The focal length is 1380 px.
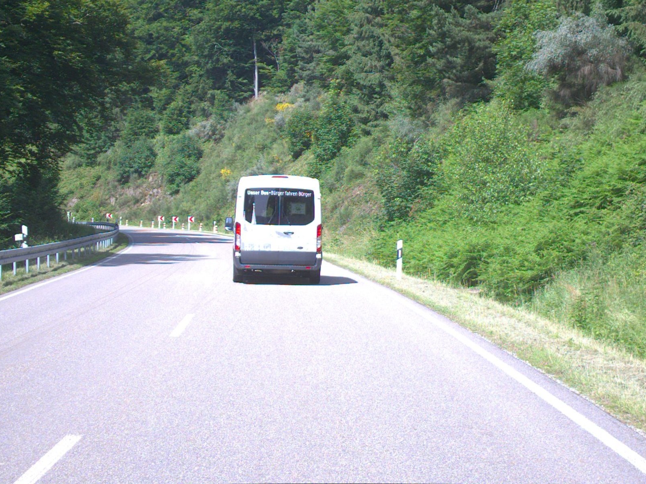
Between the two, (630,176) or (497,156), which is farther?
(497,156)

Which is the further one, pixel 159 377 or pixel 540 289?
pixel 540 289

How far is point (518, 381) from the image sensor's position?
13.1 meters

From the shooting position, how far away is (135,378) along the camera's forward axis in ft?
43.3

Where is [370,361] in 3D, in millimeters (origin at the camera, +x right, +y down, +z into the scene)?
(507, 1272, 14795)

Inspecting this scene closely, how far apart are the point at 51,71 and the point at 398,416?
66.9m

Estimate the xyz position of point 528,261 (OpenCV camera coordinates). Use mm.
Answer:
(4167, 402, 27988)

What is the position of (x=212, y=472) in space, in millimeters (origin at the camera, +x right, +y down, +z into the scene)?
(-668, 1388, 8391)

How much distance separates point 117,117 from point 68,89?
342 centimetres

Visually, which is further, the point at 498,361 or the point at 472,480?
the point at 498,361

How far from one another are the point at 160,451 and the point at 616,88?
3527 centimetres

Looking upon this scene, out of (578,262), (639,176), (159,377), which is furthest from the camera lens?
(639,176)

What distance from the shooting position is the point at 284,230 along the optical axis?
30220 mm

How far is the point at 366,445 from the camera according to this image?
9.42 metres

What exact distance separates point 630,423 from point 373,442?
222 cm

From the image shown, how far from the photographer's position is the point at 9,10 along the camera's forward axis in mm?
66980

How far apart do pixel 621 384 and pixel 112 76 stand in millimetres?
65510

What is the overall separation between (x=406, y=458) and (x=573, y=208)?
77.8ft

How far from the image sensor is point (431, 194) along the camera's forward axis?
52953 mm

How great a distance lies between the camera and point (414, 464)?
8.65 meters

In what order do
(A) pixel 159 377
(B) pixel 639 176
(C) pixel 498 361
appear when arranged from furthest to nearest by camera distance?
(B) pixel 639 176 → (C) pixel 498 361 → (A) pixel 159 377

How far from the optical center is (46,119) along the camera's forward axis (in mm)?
74399

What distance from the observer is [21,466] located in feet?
28.0
